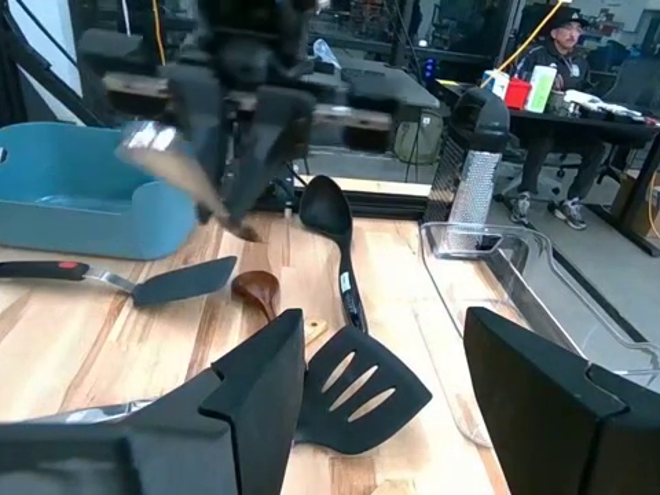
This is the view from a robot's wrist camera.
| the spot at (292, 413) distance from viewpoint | 3.6 in |
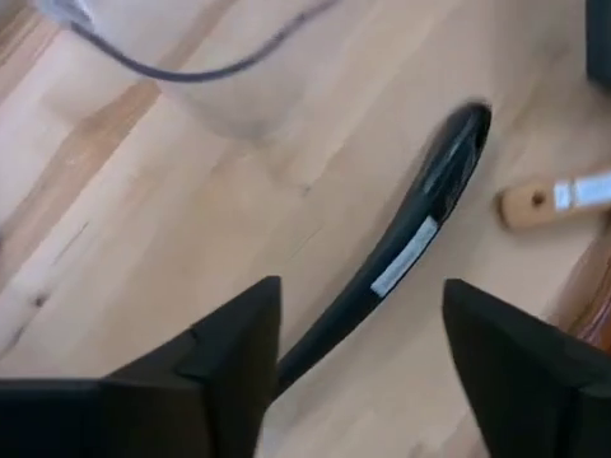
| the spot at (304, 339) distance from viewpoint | 7.7 in |
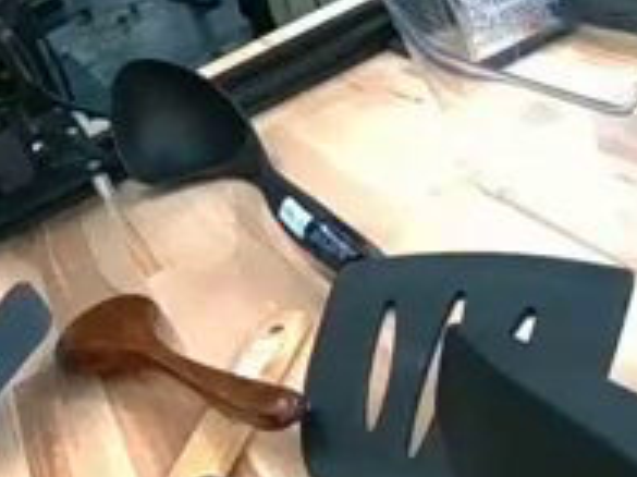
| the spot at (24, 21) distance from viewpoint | 24.4 in |
